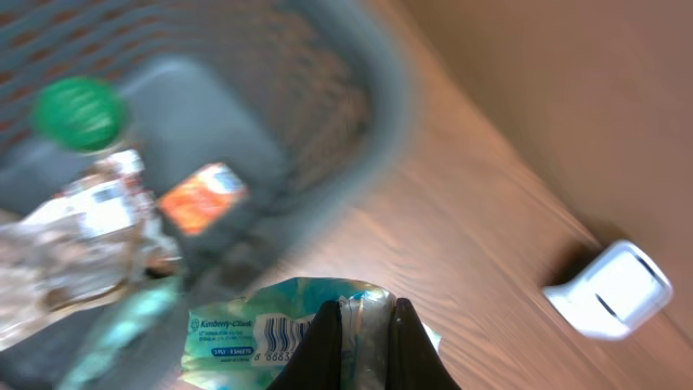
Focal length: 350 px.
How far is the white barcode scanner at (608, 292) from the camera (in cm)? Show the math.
Real span ≈ 14.2 cm
Edges: (570, 323), (651, 259)
Span in the image = √((651 − 570)² + (323 − 259)²) = 103 px
Depth = focal length × real span ÷ span in the image = 350 × 14.2 ÷ 103 = 48.3 cm
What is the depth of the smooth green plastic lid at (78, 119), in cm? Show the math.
Real span ≈ 6.6 cm
Edges: (69, 148), (92, 79)
Span in the image = √((92 − 69)² + (148 − 79)²) = 73 px
Depth = focal length × real span ÷ span in the image = 350 × 6.6 ÷ 73 = 31.6 cm
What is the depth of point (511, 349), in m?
0.516
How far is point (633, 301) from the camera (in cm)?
49.1
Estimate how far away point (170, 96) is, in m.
0.418
